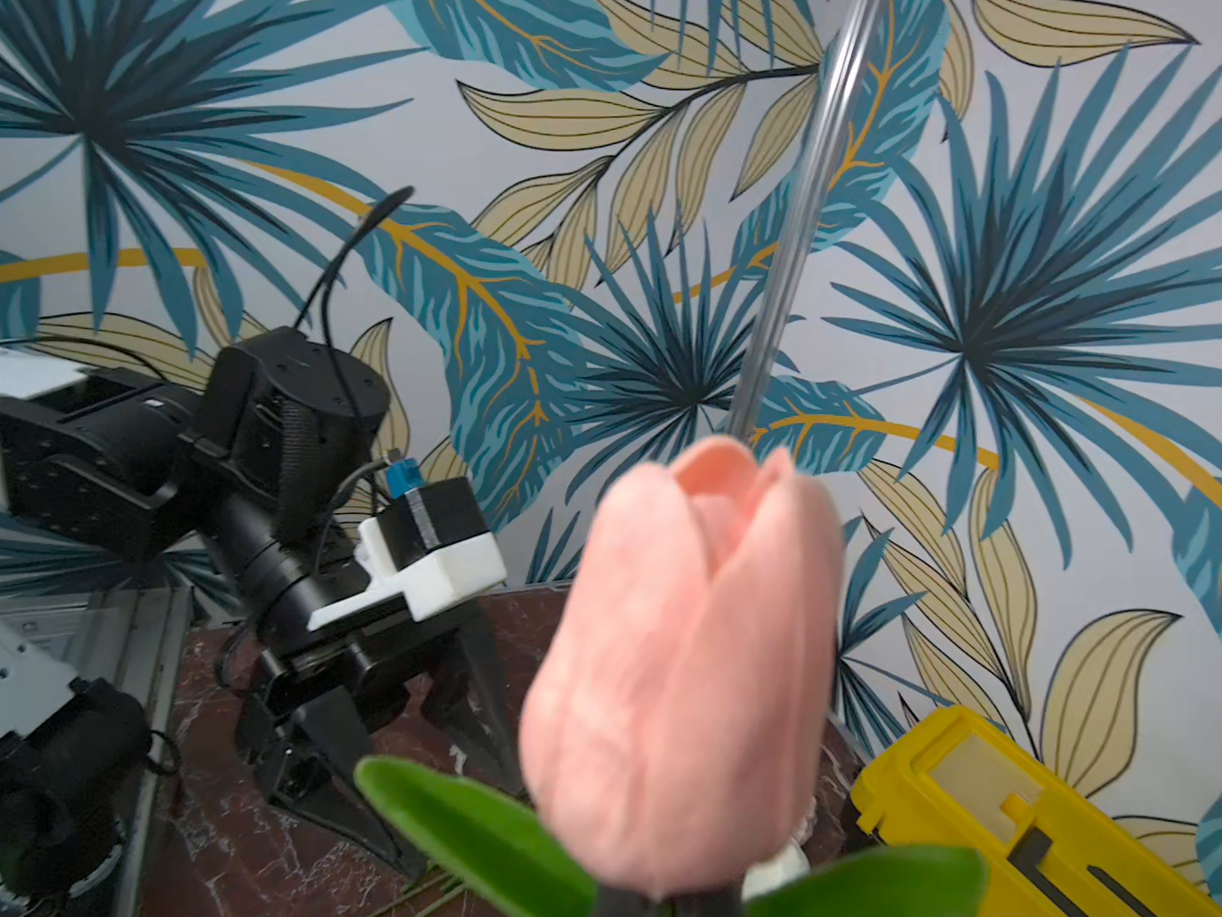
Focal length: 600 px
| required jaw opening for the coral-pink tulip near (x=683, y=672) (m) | 0.031 |
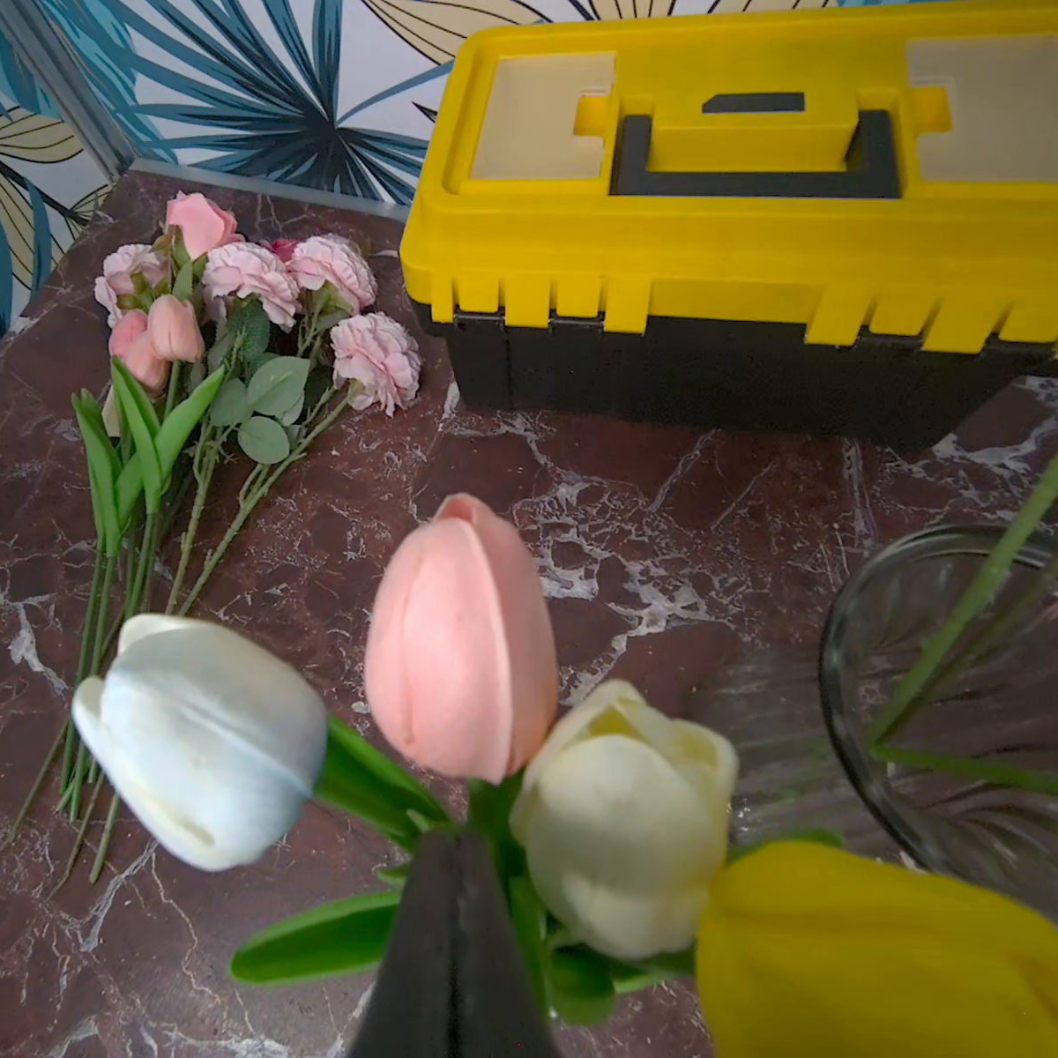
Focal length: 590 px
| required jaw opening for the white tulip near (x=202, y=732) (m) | 0.039 |
